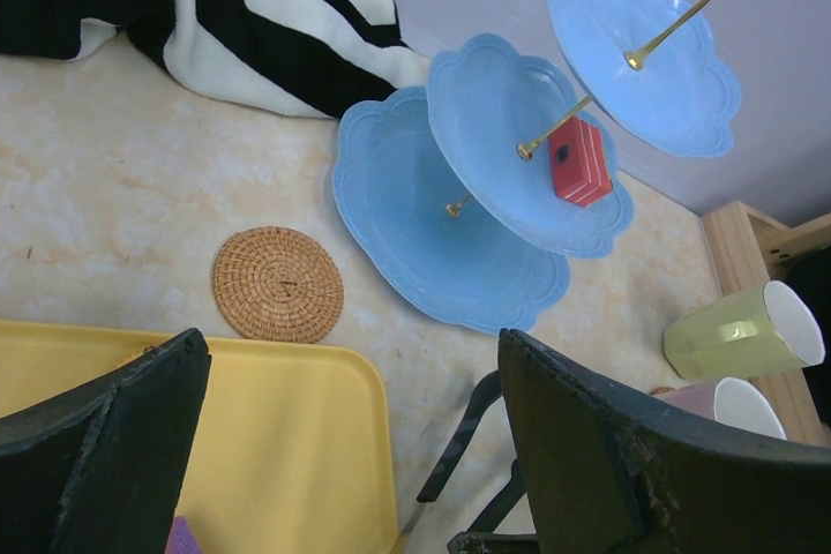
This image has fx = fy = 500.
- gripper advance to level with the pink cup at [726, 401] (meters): 0.095
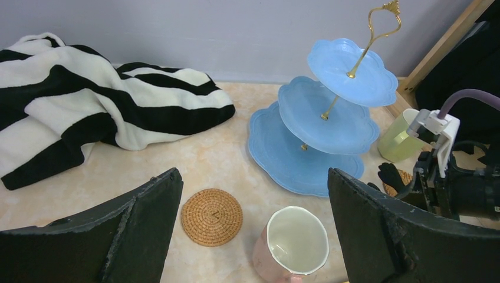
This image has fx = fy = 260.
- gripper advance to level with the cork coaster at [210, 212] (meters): 0.099
